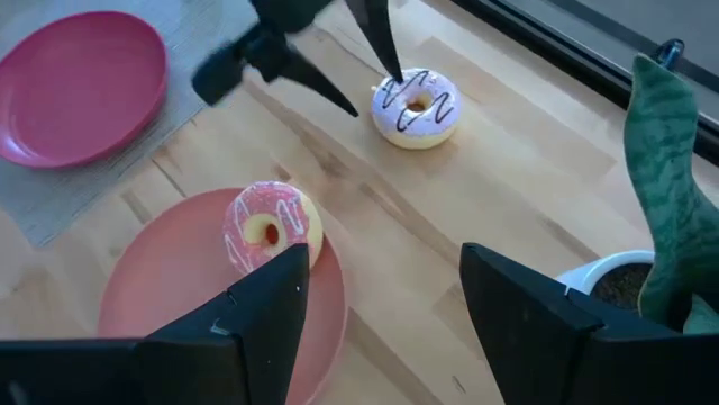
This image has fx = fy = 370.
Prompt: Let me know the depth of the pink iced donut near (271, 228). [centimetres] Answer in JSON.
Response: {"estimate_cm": 29}

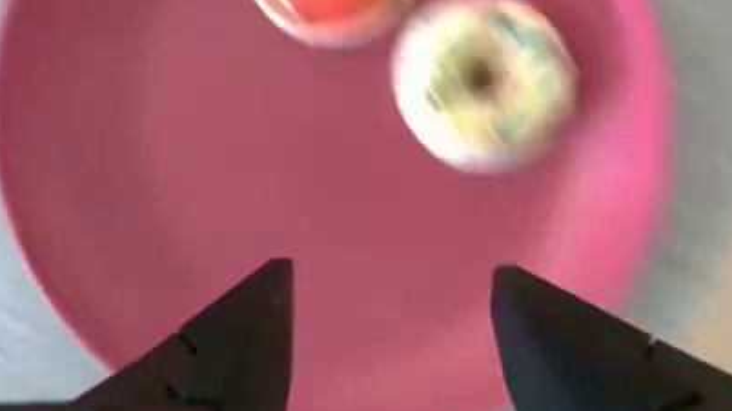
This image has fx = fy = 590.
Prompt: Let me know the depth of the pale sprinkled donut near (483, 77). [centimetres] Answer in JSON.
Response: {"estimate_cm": 17}

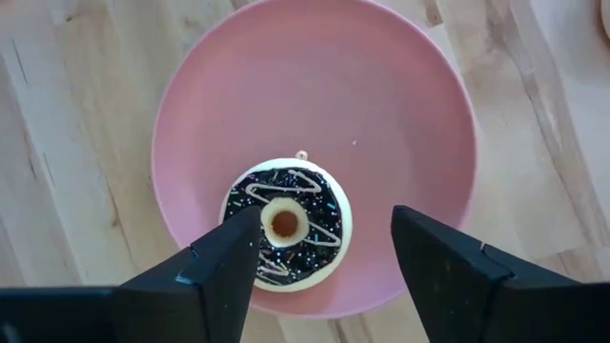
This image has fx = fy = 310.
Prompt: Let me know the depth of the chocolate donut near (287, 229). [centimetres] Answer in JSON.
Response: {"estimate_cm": 19}

